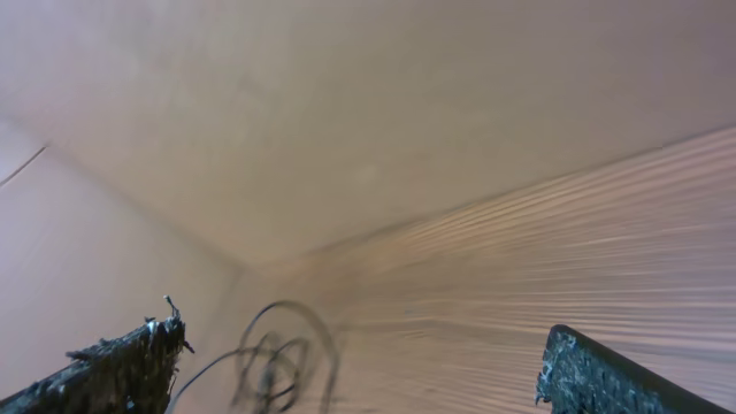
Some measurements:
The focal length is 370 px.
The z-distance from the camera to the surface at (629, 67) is 26.8 centimeters.
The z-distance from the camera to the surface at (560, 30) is 26.5 centimeters.
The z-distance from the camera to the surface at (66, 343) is 96.9 centimeters.
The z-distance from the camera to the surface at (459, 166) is 42.5 centimeters.
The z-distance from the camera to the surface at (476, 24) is 28.4 centimeters.
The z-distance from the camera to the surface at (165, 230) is 115.8 centimeters.
